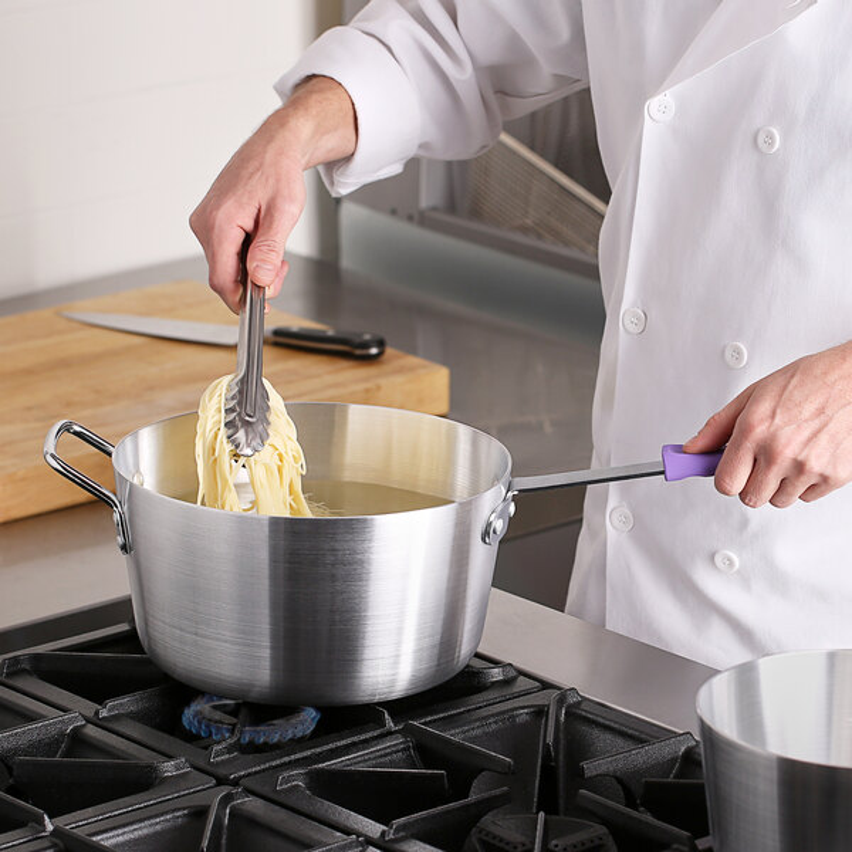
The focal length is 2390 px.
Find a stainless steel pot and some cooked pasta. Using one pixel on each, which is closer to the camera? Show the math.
Stainless steel pot: pixel (317, 564), depth ≈ 143.9 cm
Cooked pasta: pixel (259, 467), depth ≈ 160.4 cm
Comparison: 143.9 < 160.4
Answer: stainless steel pot
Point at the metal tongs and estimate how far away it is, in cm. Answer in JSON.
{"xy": [247, 377], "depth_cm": 159.9}
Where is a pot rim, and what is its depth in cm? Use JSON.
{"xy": [328, 519], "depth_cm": 142.3}
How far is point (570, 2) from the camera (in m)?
1.93
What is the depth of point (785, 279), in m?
1.75
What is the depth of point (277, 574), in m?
1.44
